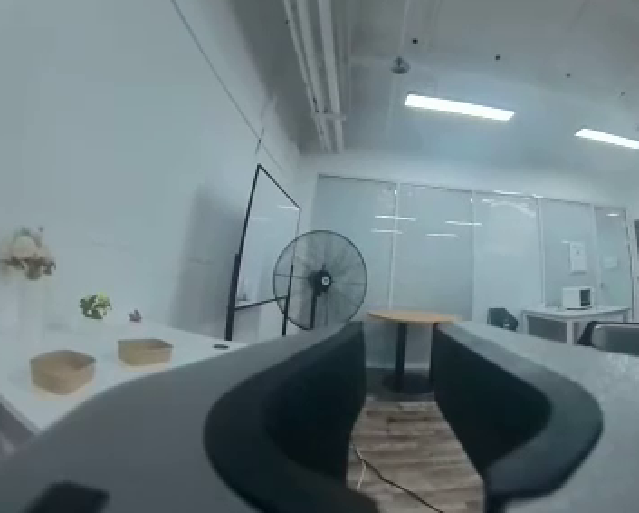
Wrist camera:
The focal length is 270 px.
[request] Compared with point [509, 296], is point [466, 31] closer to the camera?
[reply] Yep.
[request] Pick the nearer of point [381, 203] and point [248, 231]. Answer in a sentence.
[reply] I'd say point [248, 231].
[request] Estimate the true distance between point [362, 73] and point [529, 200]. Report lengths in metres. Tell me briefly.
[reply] Looks like 3.20 metres.
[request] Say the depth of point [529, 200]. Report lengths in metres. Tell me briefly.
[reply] Approximately 3.27 metres.
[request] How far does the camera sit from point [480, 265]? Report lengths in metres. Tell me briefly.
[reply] Looks like 3.30 metres.
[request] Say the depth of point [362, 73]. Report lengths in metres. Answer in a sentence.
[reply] The depth is 3.09 metres.
